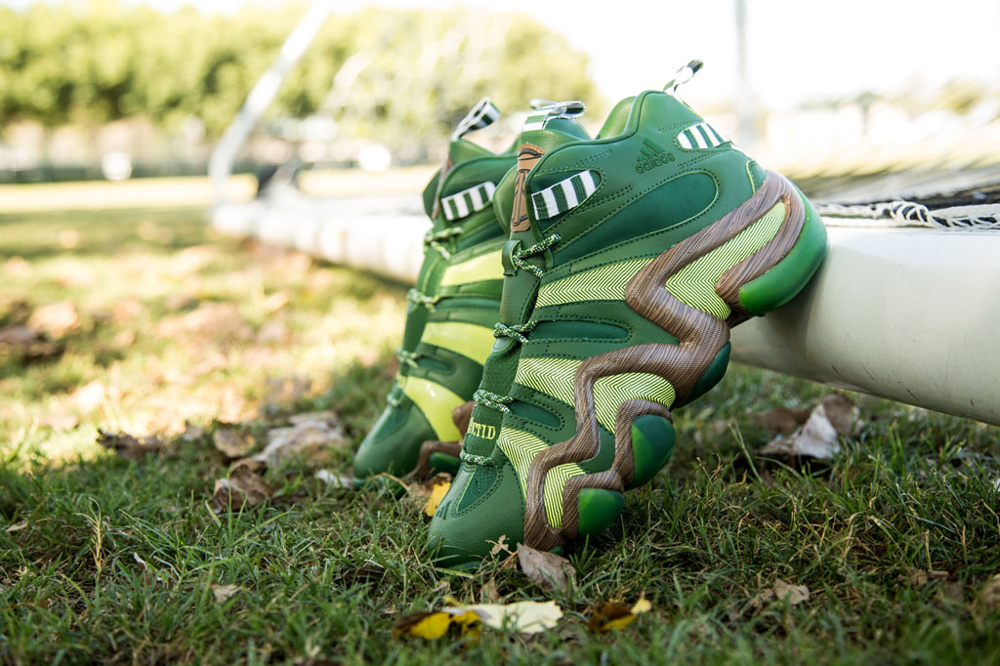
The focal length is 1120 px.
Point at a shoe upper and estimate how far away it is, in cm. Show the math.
Position in the image: (586, 299)
Edge pixels: (454, 563), (682, 103)
Size in the image = sqrt((682 - 454)^2 + (563 - 103)^2) = 513 px
True size: about 30.2 cm
Depth = focal length * true size / size in the image = 1120 * 30.2 / 513 = 65.9 cm
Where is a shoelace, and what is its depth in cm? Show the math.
Position in the image: (515, 328)
Edge pixels: (477, 456), (543, 238)
Size in the image = sqrt((543 - 477)^2 + (456 - 238)^2) = 228 px
True size: about 13.5 cm
Depth = focal length * true size / size in the image = 1120 * 13.5 / 228 = 66.3 cm
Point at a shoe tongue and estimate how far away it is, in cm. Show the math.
Position in the image: (545, 144)
Edge pixels: (495, 210), (566, 118)
Size in the image = sqrt((566 - 495)^2 + (210 - 118)^2) = 116 px
True size: about 7.1 cm
Depth = focal length * true size / size in the image = 1120 * 7.1 / 116 = 68.6 cm
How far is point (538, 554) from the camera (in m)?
0.619
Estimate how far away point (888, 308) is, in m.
0.664
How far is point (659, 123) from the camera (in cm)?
67.8
